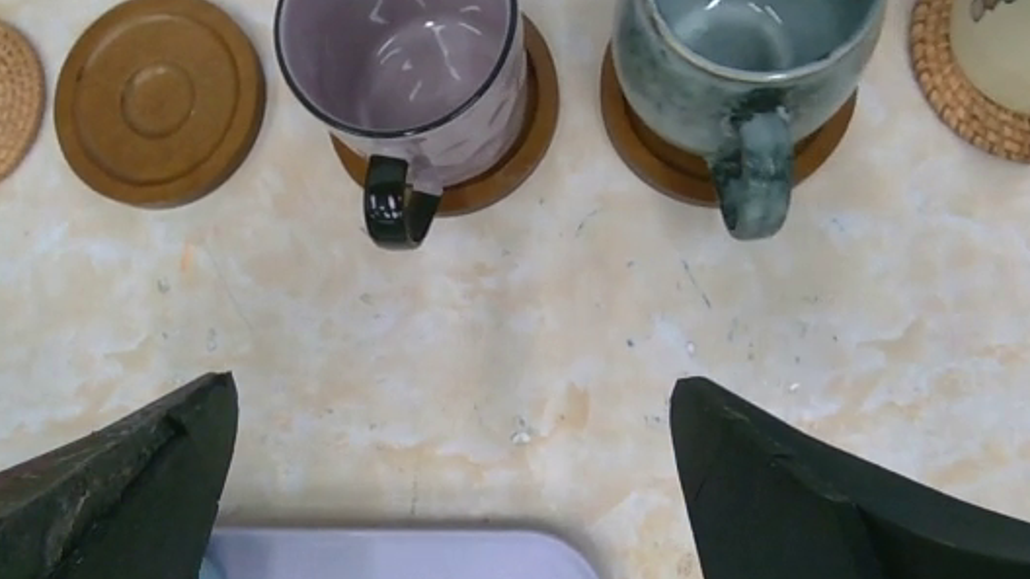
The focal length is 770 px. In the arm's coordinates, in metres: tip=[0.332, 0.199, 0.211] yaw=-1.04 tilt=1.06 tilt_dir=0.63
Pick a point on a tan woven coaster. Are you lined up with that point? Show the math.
Tan woven coaster: pixel (1005, 133)
Spot straight below the gripper: (533, 414)
Gap right in the image ≈ 0.201 m
Gap up in the image ≈ 0.117 m
Image right, in the arm's axes = (cos(yaw), sin(yaw)) = (cos(-1.04), sin(-1.04)) = (0.506, -0.862)
Image up, in the arm's axes = (-sin(yaw), cos(yaw)) = (0.862, 0.506)
Move = gap right × image right + gap up × image up = 0.201 × (0.506, -0.862) + 0.117 × (0.862, 0.506) = (0.203, -0.114) m
Goal = tip + move = (0.332, 0.199) + (0.203, -0.114) = (0.535, 0.085) m
Distance to move = √(0.203² + (-0.114)²) = 0.233 m
Lined up (within 0.02 m)? 0.233 ≥ 0.02, so no
